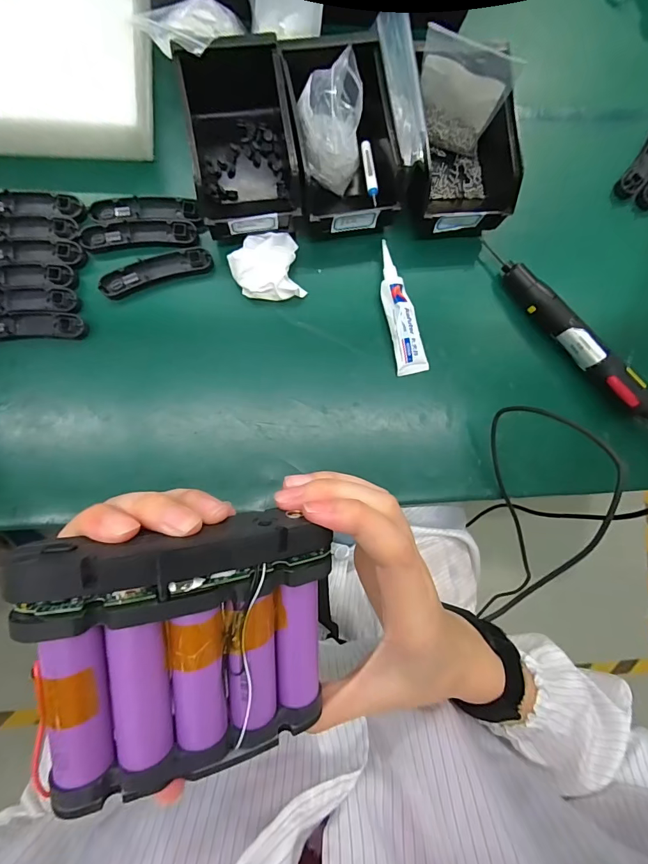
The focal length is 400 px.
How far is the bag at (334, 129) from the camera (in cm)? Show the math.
Edge pixels: (343, 51), (342, 196)
Actual size parallel to the image plane ≈ 15.1 cm
Apparent size = √((343 − 342)² + (196 − 51)²) = 145 px
Depth = focal length × actual size / apparent size = 400 × 15.1 / 145 = 41.7 cm
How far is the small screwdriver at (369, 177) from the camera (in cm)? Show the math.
Edge pixels: (364, 140), (375, 206)
Actual size parallel to the image plane ≈ 7.4 cm
Apparent size = √((375 − 364)² + (206 − 140)²) = 67 px
Depth = focal length × actual size / apparent size = 400 × 7.4 / 67 = 44.2 cm
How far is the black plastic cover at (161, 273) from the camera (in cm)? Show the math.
Edge pixels: (98, 289), (211, 254)
Actual size parallel to the image plane ≈ 13.0 cm
Apparent size = √((211 − 98)² + (289 − 254)²) = 118 px
Depth = focal length × actual size / apparent size = 400 × 13.0 / 118 = 44.1 cm
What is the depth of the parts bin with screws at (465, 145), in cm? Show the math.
Edge pixels: (436, 23), (424, 236)
Actual size parallel to the image plane ≈ 23.3 cm
Apparent size = √((436 − 424)² + (236 − 23)²) = 213 px
Depth = focal length × actual size / apparent size = 400 × 23.3 / 213 = 43.8 cm
